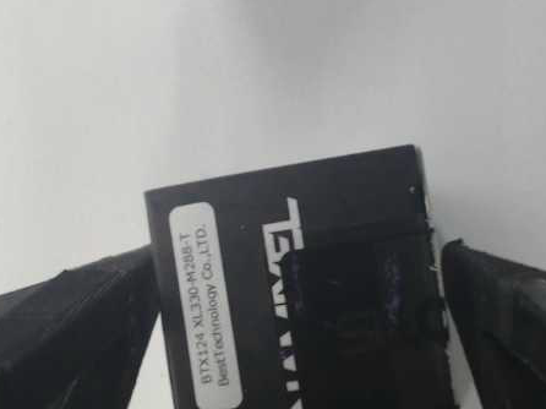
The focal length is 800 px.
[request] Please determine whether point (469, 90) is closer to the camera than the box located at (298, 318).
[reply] no
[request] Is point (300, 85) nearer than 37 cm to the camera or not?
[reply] yes
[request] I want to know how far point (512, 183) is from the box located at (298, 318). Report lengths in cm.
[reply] 7.4 cm
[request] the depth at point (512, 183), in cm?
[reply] 17.9 cm
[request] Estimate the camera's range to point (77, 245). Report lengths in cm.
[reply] 19.4 cm
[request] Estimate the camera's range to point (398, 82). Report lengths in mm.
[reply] 185 mm
